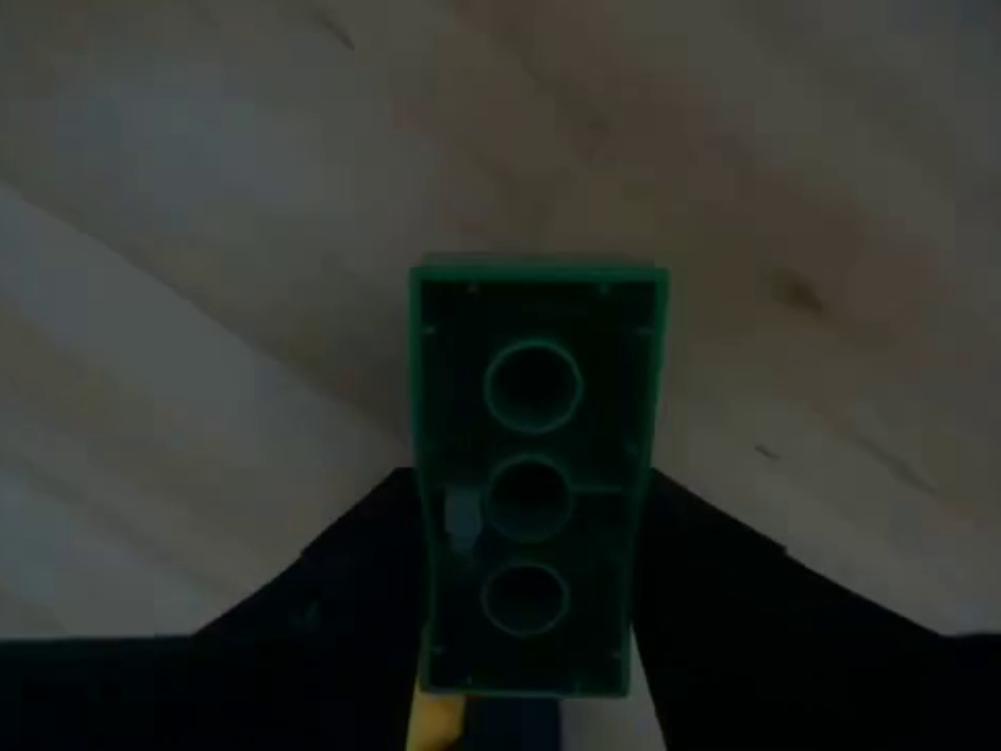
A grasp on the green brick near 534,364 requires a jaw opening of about three centimetres.
